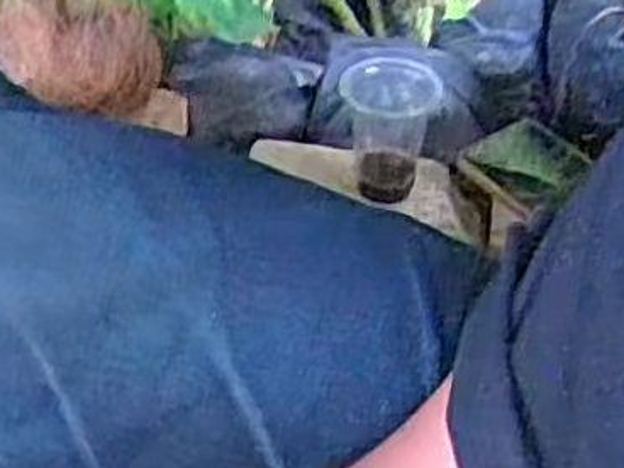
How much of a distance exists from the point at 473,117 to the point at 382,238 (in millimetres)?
578

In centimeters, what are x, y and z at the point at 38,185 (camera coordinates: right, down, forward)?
(-9.2, -1.6, 37.9)

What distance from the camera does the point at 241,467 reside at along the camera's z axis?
0.396 metres

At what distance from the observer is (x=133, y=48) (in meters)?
0.834

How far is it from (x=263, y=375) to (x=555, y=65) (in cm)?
70.3

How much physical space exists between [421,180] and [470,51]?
208 mm

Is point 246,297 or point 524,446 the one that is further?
point 246,297

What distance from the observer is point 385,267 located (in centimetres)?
41.6

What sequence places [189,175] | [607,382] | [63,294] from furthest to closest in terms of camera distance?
[189,175]
[63,294]
[607,382]

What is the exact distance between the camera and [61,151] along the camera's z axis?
1.277ft

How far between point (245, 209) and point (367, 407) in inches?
3.36

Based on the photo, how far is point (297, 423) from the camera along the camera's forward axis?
0.392 m

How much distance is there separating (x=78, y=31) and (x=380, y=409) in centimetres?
52.2

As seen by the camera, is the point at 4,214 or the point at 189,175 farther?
the point at 189,175

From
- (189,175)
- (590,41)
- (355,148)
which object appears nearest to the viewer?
(189,175)

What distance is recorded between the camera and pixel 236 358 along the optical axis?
38.6 centimetres

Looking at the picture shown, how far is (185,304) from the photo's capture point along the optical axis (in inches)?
15.07

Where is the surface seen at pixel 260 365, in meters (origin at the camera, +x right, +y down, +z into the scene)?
(-0.018, 0.045, 0.388)

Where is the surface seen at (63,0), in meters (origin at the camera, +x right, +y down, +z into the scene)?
(-0.188, -0.177, 0.855)

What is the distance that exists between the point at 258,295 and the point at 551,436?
132mm

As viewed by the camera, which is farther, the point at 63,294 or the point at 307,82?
the point at 307,82

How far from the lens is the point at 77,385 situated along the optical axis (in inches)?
14.85

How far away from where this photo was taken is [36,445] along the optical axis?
389 millimetres
